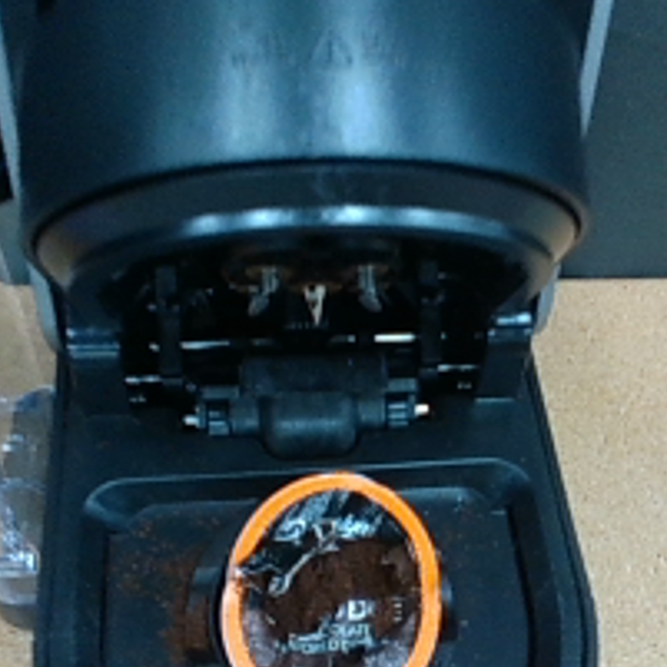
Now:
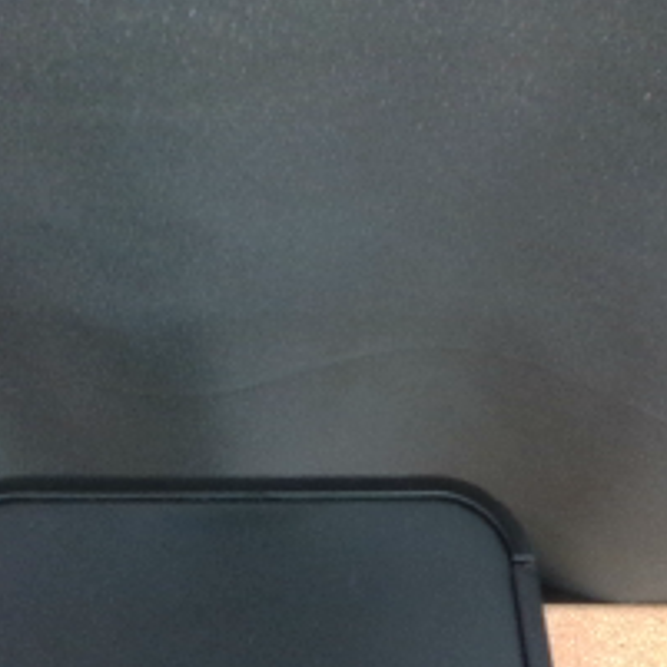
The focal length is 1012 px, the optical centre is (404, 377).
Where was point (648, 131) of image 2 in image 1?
out of view
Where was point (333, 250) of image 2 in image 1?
out of view
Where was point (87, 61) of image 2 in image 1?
out of view
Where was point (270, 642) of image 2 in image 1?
out of view
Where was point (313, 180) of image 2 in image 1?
out of view
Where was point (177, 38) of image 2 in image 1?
out of view
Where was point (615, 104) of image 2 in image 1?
out of view
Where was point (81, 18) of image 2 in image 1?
out of view
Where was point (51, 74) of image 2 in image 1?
out of view
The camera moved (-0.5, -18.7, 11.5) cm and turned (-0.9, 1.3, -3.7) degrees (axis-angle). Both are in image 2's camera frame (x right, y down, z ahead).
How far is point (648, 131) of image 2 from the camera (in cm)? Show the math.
Match in image 1: out of view, so can't triangulate
Estimated depth ≈ 25.6 cm
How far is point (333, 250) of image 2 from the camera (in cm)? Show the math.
Match in image 1: out of view, so can't triangulate
Estimated depth ≈ 29.6 cm
